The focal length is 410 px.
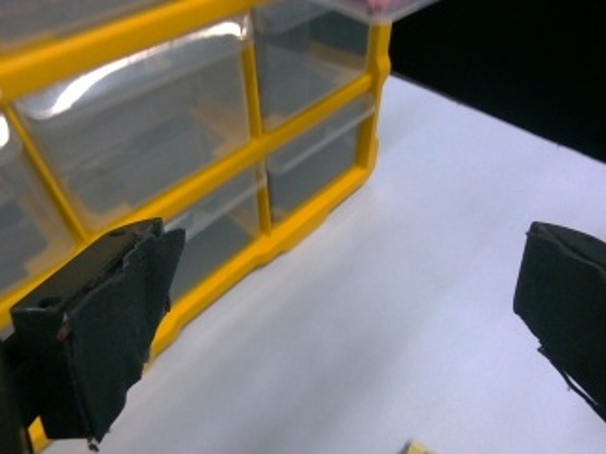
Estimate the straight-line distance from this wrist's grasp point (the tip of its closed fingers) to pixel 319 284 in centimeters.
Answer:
22.4

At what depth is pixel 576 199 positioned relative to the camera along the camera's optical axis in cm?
40.0

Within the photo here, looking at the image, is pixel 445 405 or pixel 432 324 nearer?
pixel 445 405

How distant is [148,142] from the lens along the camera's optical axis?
208 mm

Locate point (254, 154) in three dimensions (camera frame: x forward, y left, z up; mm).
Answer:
(267, 31, 47)

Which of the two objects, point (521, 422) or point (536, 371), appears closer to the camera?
point (521, 422)

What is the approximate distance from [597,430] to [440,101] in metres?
0.38

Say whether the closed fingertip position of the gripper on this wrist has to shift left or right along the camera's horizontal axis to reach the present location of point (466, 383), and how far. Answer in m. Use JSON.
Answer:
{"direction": "right", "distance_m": 0.103}

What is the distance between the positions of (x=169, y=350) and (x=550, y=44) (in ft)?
4.15

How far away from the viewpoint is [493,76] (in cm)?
127.2

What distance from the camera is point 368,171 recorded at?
1.293ft

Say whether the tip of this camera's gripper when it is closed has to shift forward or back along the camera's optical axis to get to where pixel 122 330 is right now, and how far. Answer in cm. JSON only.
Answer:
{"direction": "back", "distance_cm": 3.7}

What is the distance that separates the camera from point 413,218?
38.2cm

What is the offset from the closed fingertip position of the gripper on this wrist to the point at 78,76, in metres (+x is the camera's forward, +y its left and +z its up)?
(0.051, 0.101, 0.067)

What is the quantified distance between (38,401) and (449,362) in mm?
279

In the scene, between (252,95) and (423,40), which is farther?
(423,40)

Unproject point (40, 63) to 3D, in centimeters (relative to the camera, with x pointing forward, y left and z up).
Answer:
(15.2, 9.8, 6.1)

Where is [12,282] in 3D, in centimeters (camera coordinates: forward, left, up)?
(19.0, 13.6, -2.6)

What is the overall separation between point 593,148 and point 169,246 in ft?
4.66

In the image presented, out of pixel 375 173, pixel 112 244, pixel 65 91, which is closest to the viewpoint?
pixel 112 244

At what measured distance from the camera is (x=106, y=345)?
0.231 ft

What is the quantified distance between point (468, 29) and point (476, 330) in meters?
1.22

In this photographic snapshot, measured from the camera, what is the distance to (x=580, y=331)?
0.08 meters

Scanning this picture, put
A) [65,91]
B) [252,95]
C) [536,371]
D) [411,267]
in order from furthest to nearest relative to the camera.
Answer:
[411,267]
[536,371]
[252,95]
[65,91]

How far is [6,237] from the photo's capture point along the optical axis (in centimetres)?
17.8

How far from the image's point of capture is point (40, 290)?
67 mm

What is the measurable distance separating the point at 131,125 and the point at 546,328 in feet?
0.61
